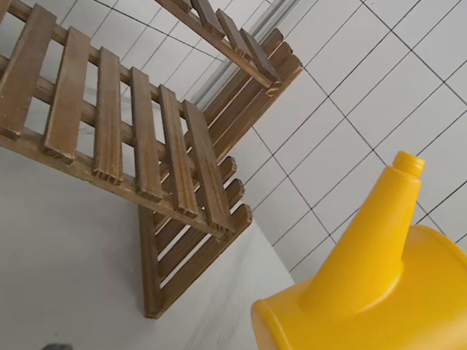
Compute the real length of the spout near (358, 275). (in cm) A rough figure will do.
It comes to about 7 cm.
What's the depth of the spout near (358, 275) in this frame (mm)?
Around 183 mm.
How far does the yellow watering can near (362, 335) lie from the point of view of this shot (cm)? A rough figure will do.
Its depth is about 18 cm.
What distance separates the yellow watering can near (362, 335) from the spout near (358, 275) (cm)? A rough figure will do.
It's about 2 cm.
